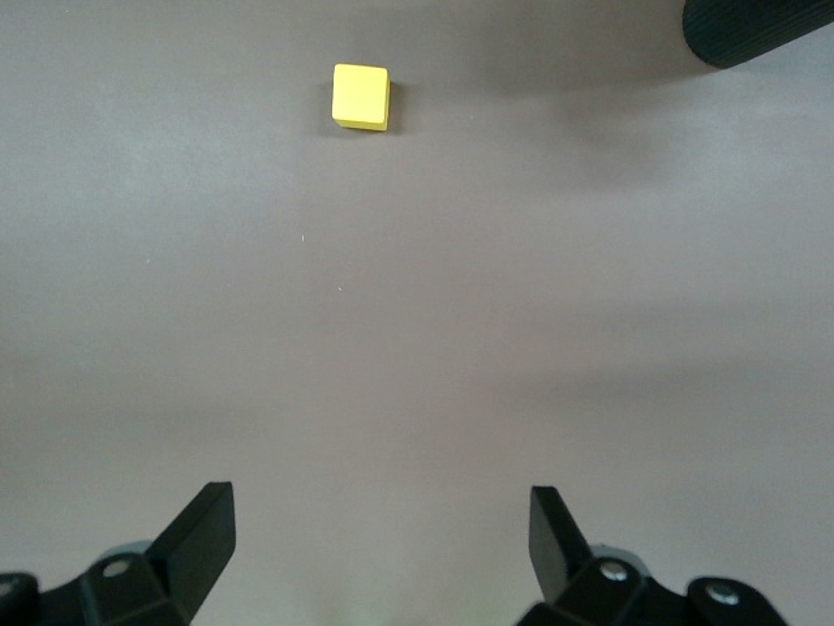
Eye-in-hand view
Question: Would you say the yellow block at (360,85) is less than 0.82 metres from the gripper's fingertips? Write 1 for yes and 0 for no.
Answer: 1

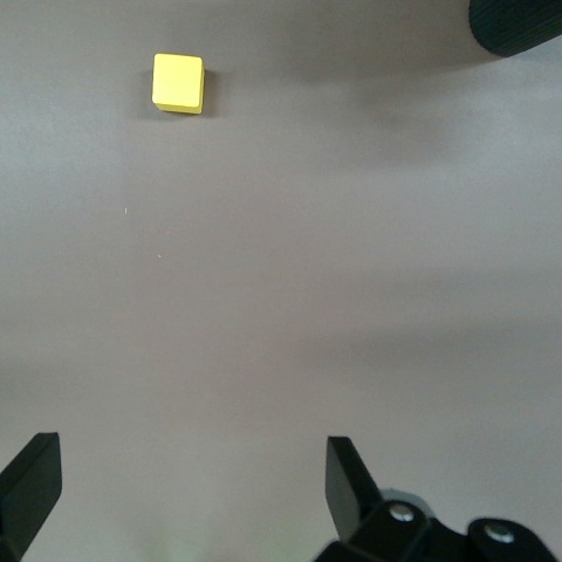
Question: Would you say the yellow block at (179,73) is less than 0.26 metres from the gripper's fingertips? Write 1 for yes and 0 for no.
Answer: 0

